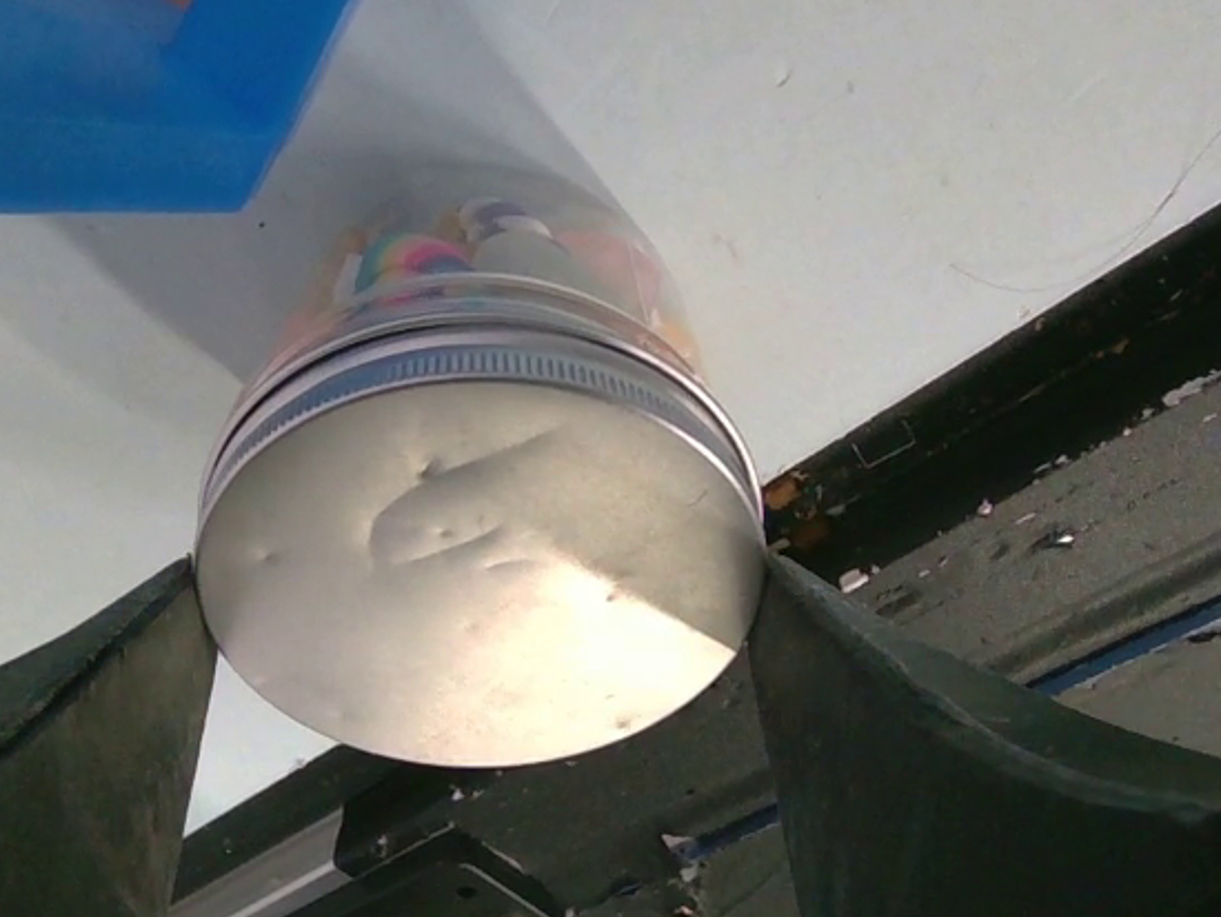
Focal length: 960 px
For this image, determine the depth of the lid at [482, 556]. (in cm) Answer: approx. 13.1 centimetres
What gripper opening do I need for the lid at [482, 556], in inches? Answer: approx. 3.0 inches
